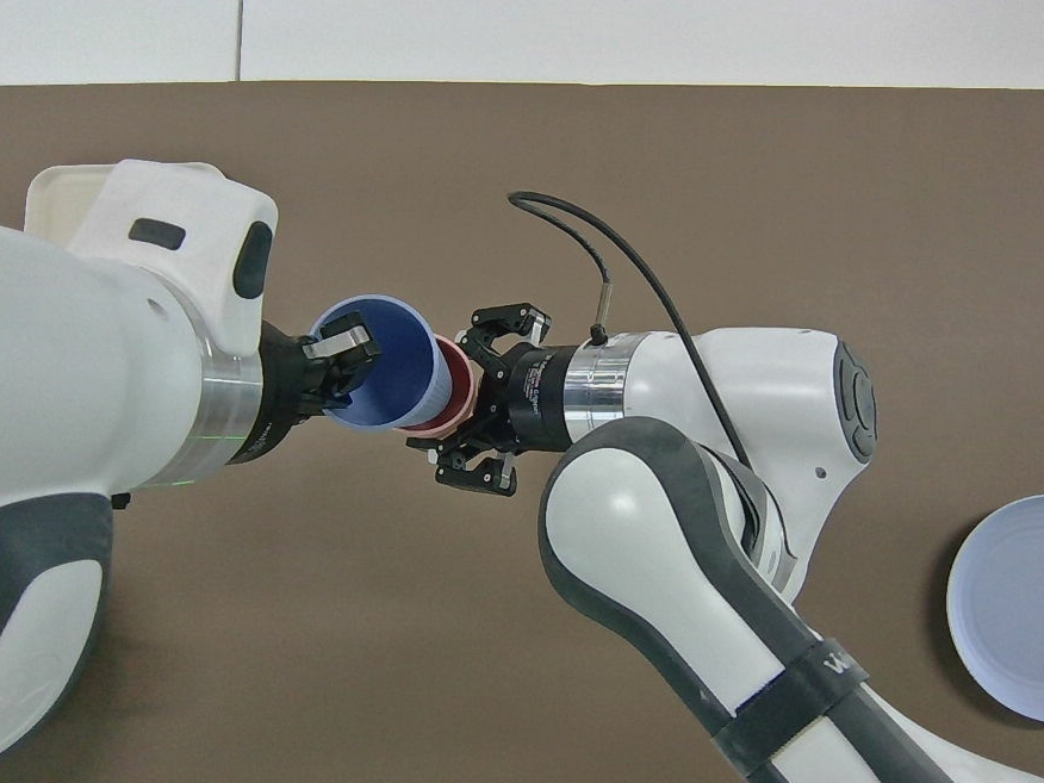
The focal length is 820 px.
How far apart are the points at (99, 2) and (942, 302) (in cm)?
99.3
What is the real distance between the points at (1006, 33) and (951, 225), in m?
0.235
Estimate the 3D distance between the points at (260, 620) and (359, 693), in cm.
12.6
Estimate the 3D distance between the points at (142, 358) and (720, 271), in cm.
70.0
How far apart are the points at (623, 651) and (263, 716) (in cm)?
36.8
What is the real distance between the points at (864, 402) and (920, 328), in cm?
48.6
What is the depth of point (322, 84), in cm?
89.8
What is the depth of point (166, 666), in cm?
82.2
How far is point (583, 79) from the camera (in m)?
0.904
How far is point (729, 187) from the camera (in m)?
0.886
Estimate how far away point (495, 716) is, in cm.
82.2
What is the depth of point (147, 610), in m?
0.836
